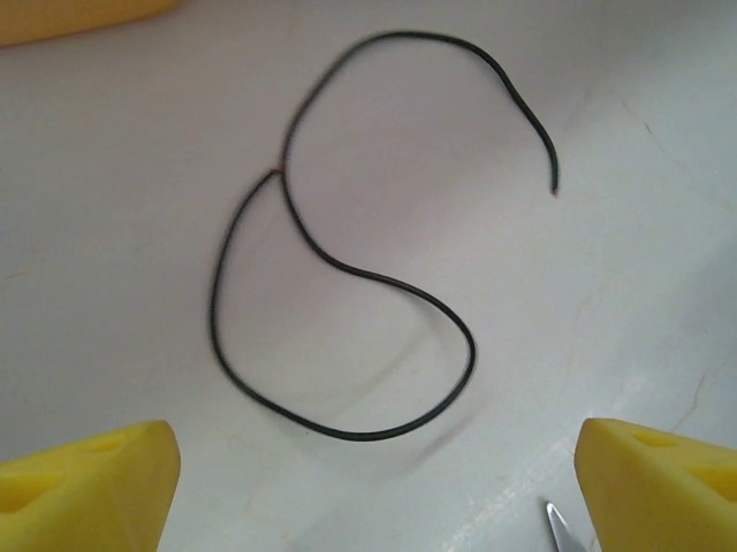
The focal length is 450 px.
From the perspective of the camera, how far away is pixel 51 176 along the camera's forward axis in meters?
0.199

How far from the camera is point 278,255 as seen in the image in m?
0.201

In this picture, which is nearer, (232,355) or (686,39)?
(232,355)

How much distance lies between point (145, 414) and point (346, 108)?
16.2 centimetres

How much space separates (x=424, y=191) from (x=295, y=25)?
4.15 inches

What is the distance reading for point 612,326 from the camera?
20.8 cm

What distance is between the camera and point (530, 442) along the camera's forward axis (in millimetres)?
196

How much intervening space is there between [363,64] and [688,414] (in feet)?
0.734

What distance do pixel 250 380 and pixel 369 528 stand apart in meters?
0.078

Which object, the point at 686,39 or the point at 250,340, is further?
the point at 686,39

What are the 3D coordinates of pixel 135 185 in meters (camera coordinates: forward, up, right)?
(0.201, 0.040, -0.105)

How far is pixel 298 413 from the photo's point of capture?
190 millimetres

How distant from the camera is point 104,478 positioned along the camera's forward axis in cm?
7.1

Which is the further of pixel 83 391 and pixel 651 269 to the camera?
pixel 651 269

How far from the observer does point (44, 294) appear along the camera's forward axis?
0.622 ft

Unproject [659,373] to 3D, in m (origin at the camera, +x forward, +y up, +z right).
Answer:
(0.206, -0.045, 0.133)

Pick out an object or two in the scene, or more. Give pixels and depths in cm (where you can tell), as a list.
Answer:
- scissors (555, 523): 18.8 cm
- orange bin (70, 17)
- black cable (347, 269)
- worktop (645, 288): 21.3 cm

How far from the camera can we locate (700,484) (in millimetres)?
65
